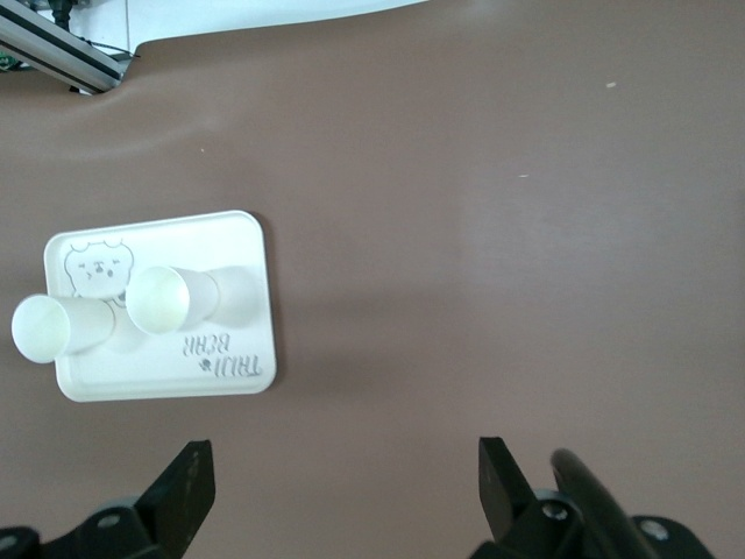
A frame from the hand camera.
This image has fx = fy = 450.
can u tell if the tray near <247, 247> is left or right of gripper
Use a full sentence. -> In this image, the tray near <247, 247> sits on the gripper's left.
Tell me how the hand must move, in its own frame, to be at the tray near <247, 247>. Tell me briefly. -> You'd move 14.1 cm left, 5.6 cm up and 39.3 cm forward.
